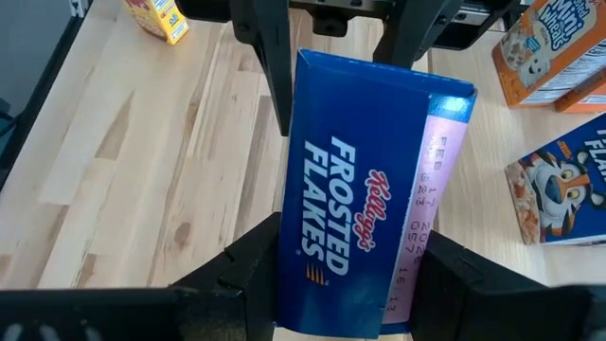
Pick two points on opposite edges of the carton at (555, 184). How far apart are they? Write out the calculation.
Actual size ~ 7.8 cm
Edge pixels: (555, 139), (555, 242)
Size in the image = 242 - 139 = 103 px
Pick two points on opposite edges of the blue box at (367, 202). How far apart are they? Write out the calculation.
Actual size ~ 3.6 cm
Edge pixels: (285, 187), (431, 215)
Size in the image = sqrt((431 - 285)**2 + (215 - 187)**2) = 149 px
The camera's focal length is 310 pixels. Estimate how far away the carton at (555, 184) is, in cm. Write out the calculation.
Distance = focal length * actual size / size in the image = 310 * 7.8 / 103 = 23.5 cm
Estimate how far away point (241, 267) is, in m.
0.067
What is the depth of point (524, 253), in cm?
25.8
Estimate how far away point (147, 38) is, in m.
0.502
